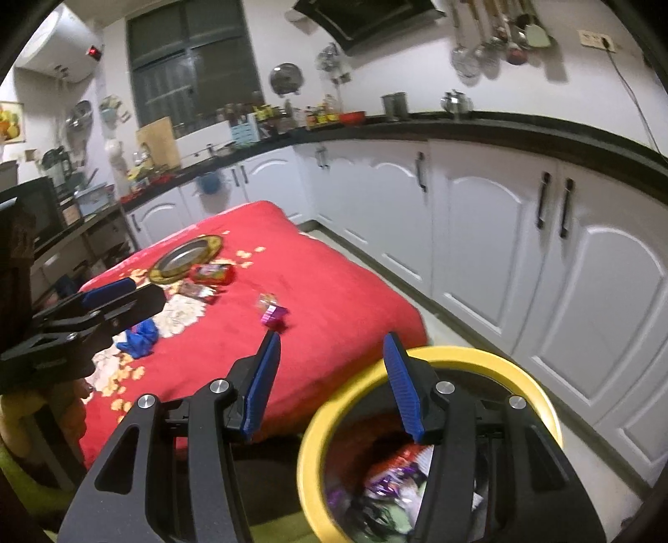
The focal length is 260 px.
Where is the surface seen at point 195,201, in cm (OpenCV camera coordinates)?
(-89.8, -47.2, 146.6)

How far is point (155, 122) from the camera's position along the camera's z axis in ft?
4.778

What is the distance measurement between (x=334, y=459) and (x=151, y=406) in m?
0.255

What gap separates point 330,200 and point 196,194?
0.882 metres

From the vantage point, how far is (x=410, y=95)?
1.158 metres

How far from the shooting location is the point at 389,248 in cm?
109.9

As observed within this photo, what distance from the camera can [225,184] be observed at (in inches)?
59.43

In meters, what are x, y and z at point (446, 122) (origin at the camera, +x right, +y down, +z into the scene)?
(0.294, -0.388, 0.527)

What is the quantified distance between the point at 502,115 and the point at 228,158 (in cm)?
157.0

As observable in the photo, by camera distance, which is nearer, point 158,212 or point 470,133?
point 470,133

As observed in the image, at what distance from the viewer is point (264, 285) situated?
373mm

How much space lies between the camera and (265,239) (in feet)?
1.616

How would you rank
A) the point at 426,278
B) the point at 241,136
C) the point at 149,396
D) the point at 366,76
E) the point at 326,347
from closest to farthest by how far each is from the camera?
the point at 149,396
the point at 326,347
the point at 426,278
the point at 366,76
the point at 241,136

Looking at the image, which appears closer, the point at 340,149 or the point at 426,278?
the point at 426,278

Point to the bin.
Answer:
(539, 389)

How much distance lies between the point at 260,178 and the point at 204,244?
120.7cm

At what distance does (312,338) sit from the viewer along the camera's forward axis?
0.884 ft

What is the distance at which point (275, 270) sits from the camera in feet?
1.308
